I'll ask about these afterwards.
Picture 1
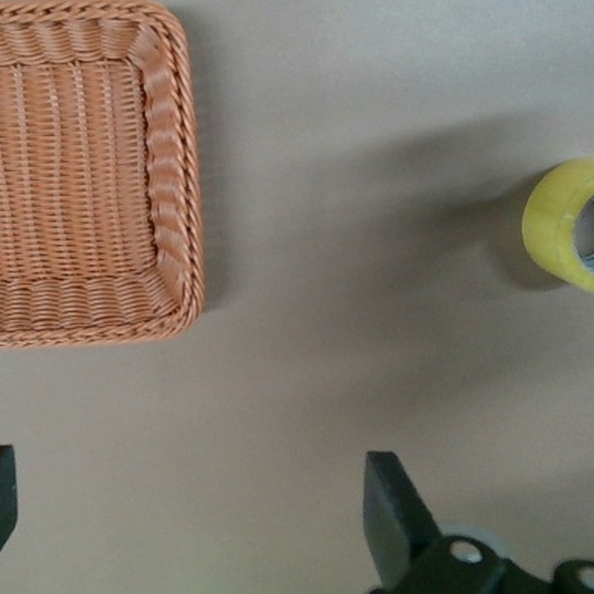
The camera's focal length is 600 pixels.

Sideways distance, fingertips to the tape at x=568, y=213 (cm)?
right 28.5 centimetres
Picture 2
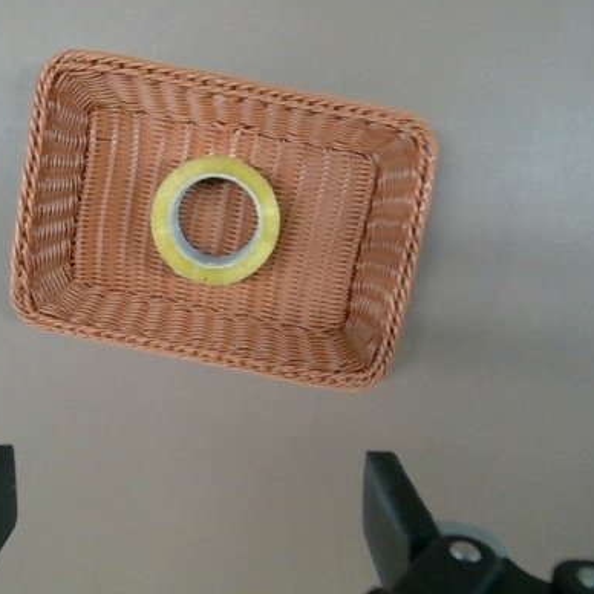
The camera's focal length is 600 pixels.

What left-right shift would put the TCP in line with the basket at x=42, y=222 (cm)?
left 15.8 centimetres
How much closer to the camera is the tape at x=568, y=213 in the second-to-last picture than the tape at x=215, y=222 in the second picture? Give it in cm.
9.3 centimetres
